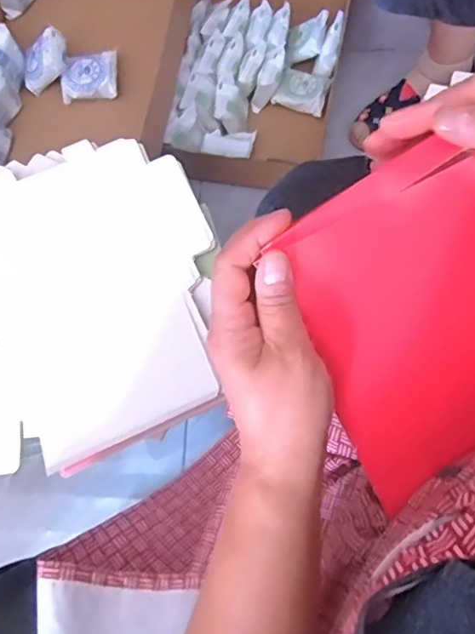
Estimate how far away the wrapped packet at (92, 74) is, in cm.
81.2
